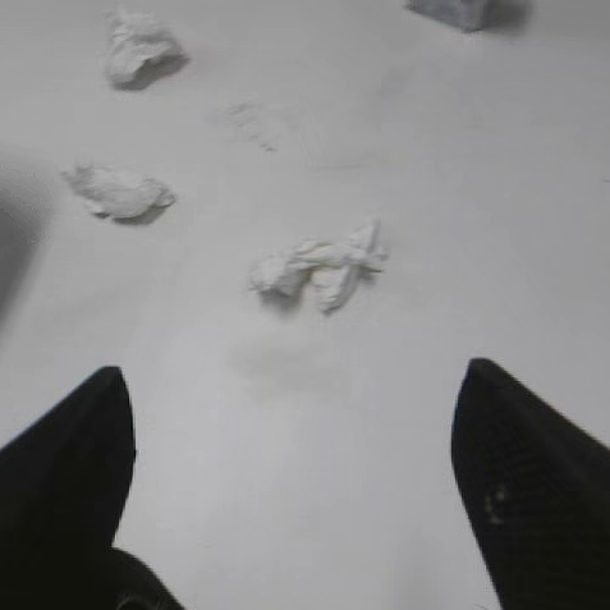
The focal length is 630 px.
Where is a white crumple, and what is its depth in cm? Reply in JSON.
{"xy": [122, 195], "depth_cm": 39.8}
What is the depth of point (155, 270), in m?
0.388
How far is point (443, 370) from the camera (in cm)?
34.1
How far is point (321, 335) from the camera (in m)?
0.356
